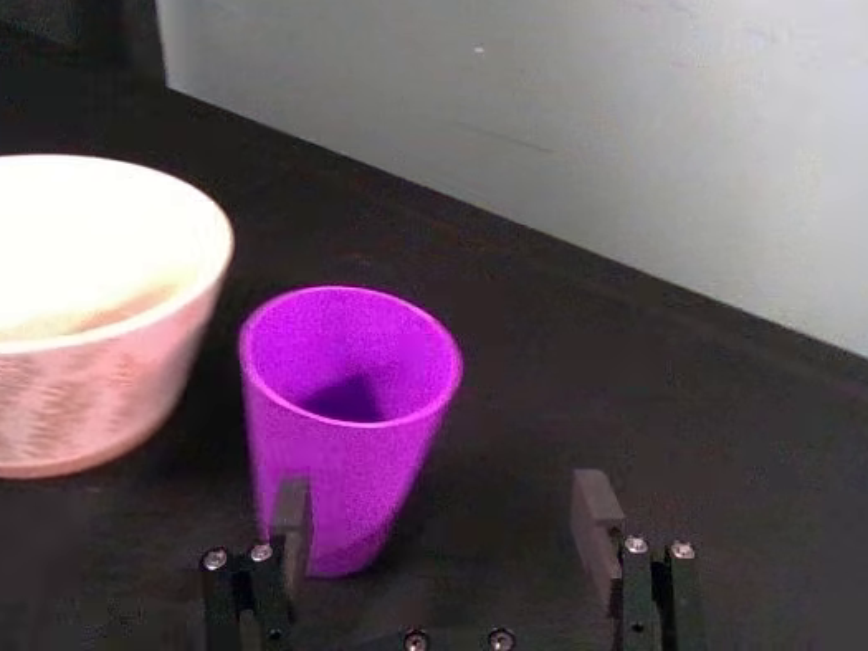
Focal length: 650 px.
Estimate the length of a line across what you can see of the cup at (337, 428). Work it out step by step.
Real span: about 5.9 cm
Opposite edges: (243, 385), (420, 467)
Span in pixels = sqrt((420 - 243)^2 + (467 - 385)^2) = 195 px
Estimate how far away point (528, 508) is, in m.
0.26
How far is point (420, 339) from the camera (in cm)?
21.3
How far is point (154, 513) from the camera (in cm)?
23.6
